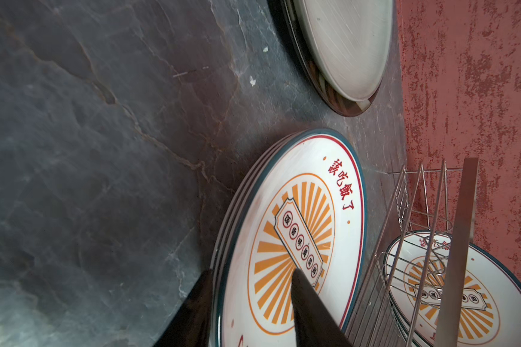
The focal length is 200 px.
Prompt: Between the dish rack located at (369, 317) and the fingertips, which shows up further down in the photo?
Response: The dish rack located at (369, 317)

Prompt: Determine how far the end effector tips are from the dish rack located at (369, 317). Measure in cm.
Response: 39.2 centimeters

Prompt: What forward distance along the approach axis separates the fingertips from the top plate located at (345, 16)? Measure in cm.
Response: 18.4 centimeters

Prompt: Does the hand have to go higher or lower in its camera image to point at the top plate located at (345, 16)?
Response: Up

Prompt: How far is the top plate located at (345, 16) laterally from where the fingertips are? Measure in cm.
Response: 9.8 centimeters right

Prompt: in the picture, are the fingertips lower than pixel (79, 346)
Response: No

